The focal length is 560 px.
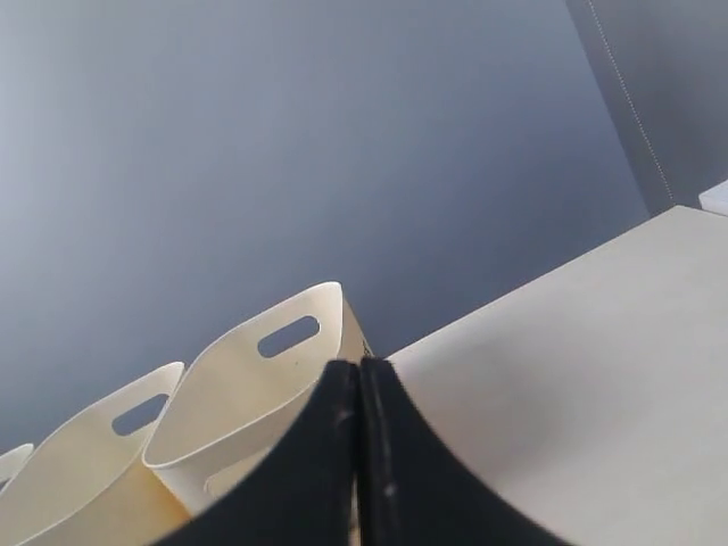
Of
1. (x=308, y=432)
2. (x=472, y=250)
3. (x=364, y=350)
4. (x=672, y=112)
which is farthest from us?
(x=472, y=250)

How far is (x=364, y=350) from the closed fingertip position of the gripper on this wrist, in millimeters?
427

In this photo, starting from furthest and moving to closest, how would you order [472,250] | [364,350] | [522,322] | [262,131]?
[472,250]
[262,131]
[522,322]
[364,350]

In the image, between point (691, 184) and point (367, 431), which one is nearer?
point (367, 431)

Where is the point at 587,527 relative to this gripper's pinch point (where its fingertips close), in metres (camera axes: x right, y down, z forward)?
(0.140, 0.141, 0.232)

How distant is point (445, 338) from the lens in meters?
0.67

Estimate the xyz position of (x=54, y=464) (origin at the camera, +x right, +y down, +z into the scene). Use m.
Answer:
(-0.320, 0.223, 0.588)

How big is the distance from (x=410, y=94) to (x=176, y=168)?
0.41 m

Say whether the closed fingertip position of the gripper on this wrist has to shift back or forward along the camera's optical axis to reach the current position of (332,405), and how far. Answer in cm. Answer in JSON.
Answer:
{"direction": "back", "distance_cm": 2.6}

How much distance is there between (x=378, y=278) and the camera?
3.312ft

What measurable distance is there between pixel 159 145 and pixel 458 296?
580 millimetres

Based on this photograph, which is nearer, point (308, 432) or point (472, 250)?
point (308, 432)

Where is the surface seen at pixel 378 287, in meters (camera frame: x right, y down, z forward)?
(0.029, 0.068, 1.014)

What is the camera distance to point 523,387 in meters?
0.51

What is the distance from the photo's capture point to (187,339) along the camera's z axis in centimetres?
101.6

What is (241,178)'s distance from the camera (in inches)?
37.32

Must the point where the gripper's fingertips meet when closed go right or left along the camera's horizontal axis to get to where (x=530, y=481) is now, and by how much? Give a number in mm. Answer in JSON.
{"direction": "right", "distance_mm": 122}

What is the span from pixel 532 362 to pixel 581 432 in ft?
0.38

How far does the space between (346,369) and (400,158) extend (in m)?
0.87

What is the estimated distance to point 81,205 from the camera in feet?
3.09

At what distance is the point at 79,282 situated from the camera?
977 mm

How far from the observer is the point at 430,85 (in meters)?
0.93

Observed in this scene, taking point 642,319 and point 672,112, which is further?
point 672,112

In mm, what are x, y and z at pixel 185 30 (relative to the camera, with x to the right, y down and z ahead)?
(-275, -343, 882)

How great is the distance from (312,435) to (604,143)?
99.9 cm

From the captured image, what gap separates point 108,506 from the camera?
40.6 centimetres

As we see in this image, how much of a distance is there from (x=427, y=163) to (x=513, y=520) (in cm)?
91.9
